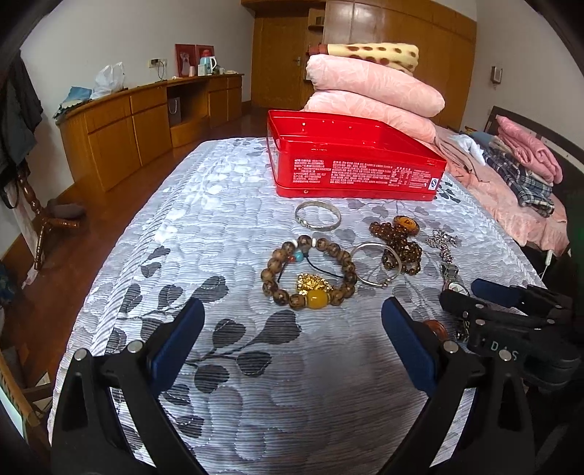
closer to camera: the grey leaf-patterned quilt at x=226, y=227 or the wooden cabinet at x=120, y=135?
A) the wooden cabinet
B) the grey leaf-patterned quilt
B) the grey leaf-patterned quilt
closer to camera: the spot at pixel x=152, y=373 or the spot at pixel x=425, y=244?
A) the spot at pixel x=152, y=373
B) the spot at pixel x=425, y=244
A) the spot at pixel x=152, y=373
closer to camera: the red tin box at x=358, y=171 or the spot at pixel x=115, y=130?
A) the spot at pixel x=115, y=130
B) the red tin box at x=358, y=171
B) the red tin box at x=358, y=171
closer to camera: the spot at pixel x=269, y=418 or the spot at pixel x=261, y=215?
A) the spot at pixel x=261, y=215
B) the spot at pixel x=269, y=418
B) the spot at pixel x=269, y=418
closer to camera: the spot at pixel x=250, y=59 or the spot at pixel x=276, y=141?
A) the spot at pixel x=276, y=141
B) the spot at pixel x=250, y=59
A) the spot at pixel x=276, y=141
